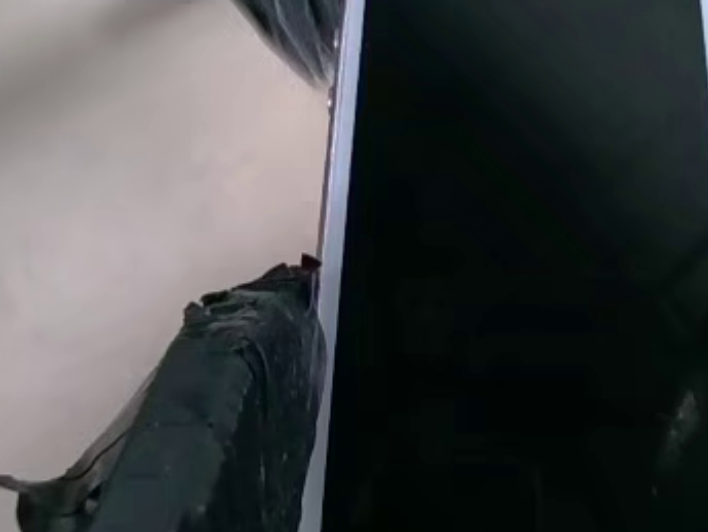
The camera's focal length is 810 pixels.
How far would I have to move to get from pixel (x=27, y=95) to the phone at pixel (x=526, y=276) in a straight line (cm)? 16.1 centimetres
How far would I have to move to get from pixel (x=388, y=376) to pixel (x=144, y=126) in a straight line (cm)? 13.3 centimetres
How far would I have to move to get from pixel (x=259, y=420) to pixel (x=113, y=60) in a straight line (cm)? 16.5 centimetres
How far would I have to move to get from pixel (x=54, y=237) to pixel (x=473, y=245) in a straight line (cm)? 13.1 centimetres
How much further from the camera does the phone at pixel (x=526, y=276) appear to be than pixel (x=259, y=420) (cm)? 2.6 centimetres
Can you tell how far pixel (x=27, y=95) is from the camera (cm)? 21.3 centimetres
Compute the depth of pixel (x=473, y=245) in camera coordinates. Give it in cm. 9.9 centimetres
